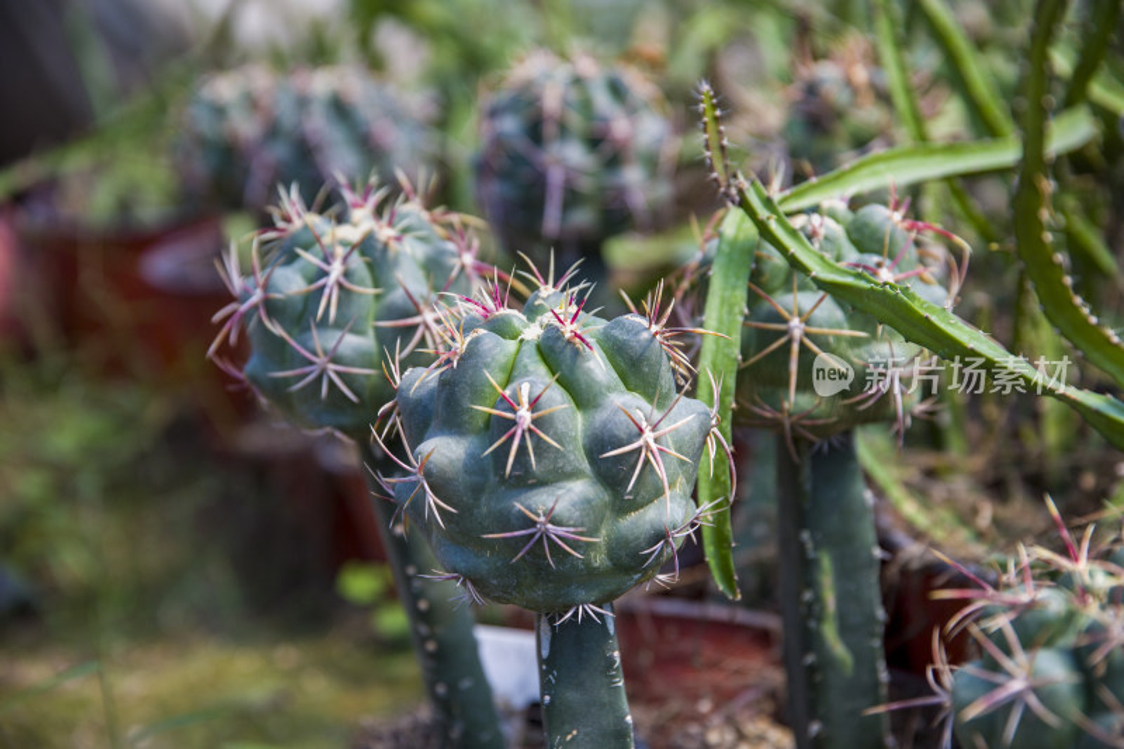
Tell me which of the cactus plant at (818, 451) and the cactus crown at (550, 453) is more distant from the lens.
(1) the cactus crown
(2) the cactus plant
(2) the cactus plant
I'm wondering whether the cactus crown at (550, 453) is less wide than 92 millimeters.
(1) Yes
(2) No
(1) Yes
